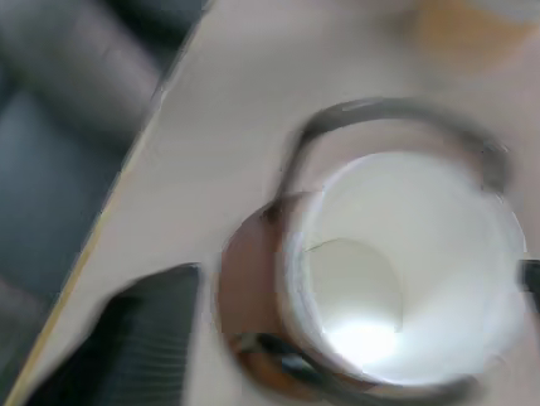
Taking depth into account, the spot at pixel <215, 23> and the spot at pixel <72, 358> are 0.26 m apart.
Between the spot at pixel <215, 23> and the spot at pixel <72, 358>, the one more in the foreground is the spot at pixel <72, 358>.
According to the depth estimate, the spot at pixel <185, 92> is 0.28 m from the camera.
